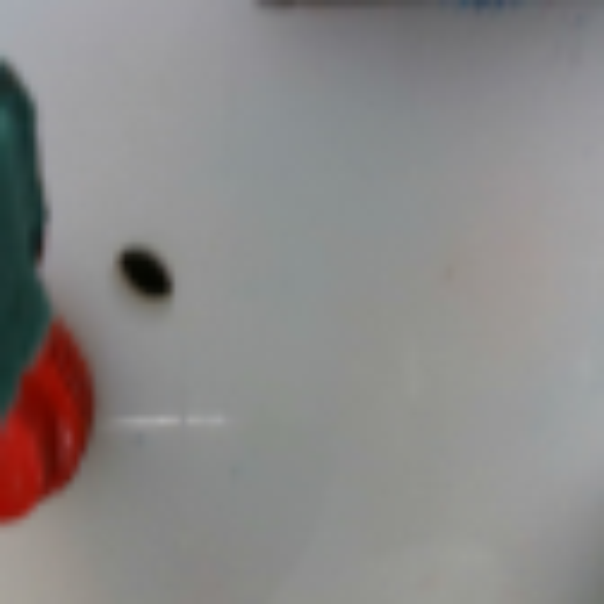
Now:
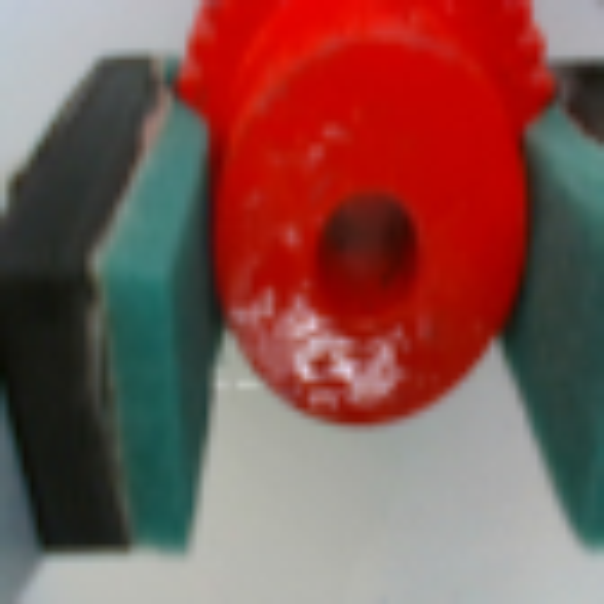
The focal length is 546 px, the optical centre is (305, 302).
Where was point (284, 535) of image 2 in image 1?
[261, 476]
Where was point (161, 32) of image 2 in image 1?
out of view
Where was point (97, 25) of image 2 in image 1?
out of view
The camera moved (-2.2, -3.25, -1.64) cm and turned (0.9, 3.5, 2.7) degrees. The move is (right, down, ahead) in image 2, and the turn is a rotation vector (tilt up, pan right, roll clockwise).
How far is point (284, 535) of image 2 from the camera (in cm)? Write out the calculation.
Match in image 1: (261, 476)
Lens distortion: too large to triangulate
Depth by eye ~ 27.8 cm
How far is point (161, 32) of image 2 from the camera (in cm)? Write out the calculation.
Match in image 1: out of view, so can't triangulate
Depth by eye ~ 23.6 cm
